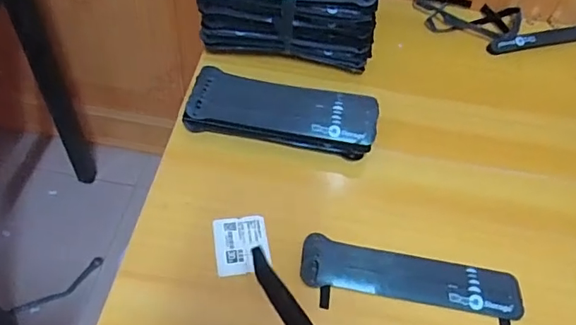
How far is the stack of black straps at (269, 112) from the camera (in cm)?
54.8
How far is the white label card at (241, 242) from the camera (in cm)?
46.8
